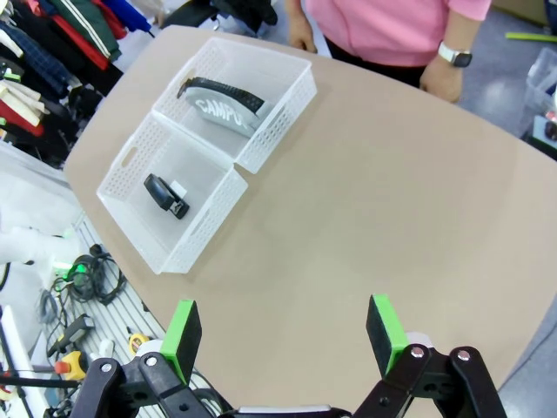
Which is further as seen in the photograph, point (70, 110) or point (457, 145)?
point (70, 110)

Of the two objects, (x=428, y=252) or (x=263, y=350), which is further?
(x=263, y=350)

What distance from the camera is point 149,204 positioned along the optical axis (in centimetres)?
62.8

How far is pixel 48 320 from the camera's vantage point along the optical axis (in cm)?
88.5

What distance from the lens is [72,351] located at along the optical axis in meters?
0.767

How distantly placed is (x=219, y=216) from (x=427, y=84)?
0.471 meters

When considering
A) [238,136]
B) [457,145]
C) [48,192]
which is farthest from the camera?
[48,192]

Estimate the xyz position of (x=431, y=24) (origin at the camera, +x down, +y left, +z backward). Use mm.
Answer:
(-351, -281, -460)

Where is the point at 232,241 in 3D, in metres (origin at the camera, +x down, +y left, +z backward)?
(0.043, 0.077, -0.521)

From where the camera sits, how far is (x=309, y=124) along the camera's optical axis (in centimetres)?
53.2

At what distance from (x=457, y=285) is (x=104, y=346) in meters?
0.822

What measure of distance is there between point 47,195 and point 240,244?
190.7 centimetres

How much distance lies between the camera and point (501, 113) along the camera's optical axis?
1225 mm

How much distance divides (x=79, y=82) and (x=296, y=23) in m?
1.631

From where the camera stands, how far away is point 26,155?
1.756 metres

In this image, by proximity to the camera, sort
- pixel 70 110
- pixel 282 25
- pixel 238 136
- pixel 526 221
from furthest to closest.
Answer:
pixel 70 110 > pixel 282 25 > pixel 238 136 > pixel 526 221

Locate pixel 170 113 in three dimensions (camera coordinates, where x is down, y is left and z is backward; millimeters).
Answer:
(-224, 239, -644)

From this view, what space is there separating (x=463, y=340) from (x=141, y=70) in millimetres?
1029

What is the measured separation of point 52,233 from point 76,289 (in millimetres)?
1431

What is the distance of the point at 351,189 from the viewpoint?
468 mm

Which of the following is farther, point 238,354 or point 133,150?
point 133,150

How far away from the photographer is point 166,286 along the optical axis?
54.9cm

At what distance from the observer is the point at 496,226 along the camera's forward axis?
1.195ft
